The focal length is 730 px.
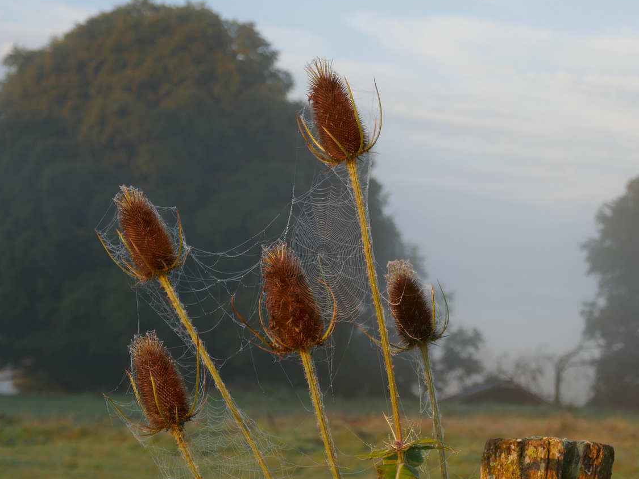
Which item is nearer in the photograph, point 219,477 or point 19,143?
point 219,477

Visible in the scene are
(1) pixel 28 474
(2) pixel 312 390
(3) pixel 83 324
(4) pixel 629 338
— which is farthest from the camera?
(4) pixel 629 338

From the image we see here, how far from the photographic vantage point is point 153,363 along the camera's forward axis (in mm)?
3012

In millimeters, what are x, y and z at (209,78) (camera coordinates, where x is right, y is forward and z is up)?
(-5184, 35004, 7607)

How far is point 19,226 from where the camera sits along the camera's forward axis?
31.1 metres

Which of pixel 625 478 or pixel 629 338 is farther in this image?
pixel 629 338

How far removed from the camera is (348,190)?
160 inches

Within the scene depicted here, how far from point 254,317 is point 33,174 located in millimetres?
15649

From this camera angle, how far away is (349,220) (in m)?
5.64

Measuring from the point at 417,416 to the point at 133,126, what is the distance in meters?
17.6

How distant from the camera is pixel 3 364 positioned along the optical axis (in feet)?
108

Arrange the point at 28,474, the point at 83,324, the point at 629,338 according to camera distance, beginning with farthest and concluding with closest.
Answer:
the point at 629,338, the point at 83,324, the point at 28,474

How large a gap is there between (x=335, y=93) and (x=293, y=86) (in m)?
34.7

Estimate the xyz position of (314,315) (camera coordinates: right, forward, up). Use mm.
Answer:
(-17, 2705, -281)

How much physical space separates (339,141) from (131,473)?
40.7ft

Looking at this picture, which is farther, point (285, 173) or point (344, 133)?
point (285, 173)

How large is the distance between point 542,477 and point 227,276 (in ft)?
84.3

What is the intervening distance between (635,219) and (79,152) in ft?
140

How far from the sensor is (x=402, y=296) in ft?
9.88

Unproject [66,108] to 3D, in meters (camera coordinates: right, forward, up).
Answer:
(-11.83, 35.04, 6.16)

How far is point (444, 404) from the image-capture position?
123 ft

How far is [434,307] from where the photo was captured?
2.92 metres

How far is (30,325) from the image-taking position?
32332 mm
